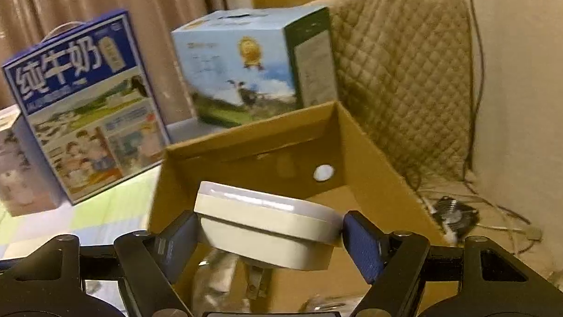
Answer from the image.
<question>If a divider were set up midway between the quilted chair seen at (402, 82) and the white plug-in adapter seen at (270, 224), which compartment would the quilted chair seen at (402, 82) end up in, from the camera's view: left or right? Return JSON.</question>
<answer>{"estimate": "right"}</answer>
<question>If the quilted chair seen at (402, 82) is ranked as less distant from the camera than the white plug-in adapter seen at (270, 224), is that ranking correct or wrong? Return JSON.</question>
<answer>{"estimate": "wrong"}</answer>
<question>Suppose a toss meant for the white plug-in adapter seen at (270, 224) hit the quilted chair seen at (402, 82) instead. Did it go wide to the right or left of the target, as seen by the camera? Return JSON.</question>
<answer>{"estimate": "right"}</answer>
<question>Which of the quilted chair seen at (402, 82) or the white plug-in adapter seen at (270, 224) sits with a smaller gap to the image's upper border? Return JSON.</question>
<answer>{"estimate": "the quilted chair"}</answer>
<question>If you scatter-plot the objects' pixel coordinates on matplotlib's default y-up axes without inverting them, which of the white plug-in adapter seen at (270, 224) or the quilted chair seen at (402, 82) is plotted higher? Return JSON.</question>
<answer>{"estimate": "the white plug-in adapter"}</answer>
